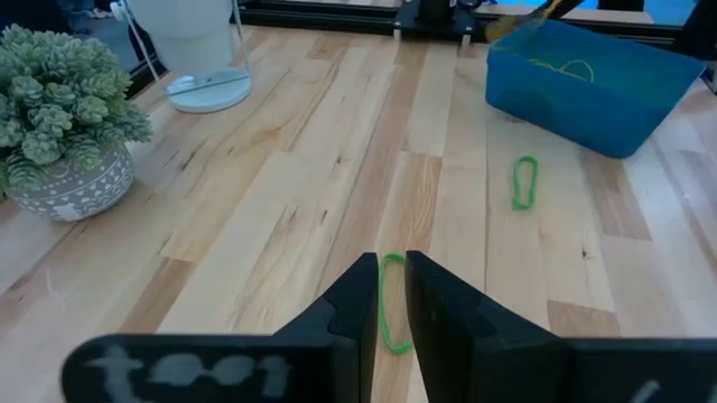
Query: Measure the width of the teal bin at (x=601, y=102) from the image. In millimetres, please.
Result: Somewhere near 174 mm.
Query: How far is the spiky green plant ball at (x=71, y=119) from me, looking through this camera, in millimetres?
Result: I'd estimate 260 mm.
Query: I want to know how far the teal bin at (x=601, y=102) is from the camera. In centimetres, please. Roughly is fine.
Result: 34 cm or so.
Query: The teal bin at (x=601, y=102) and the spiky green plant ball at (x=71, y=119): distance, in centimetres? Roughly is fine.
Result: I'd say 45 cm.
